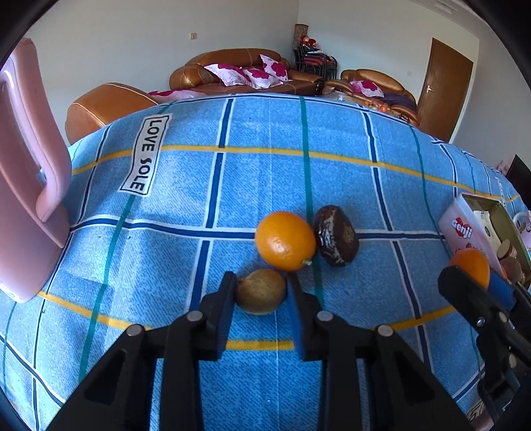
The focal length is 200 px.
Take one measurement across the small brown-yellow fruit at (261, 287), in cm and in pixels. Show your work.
True size ≈ 2.6 cm
Edge pixels: (261, 269), (261, 315)
Size in pixels = 315 − 269 = 46 px
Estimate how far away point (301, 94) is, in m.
2.230
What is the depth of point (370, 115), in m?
0.189
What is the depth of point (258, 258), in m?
0.138
